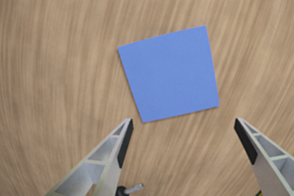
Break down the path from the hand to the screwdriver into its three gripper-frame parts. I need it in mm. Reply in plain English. Looks like 87 millimetres to the left, 185 millimetres down and 66 millimetres forward.
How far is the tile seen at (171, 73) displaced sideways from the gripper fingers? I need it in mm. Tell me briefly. About 10 millimetres to the left, I think.
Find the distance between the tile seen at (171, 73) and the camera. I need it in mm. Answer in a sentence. Its depth is about 195 millimetres.
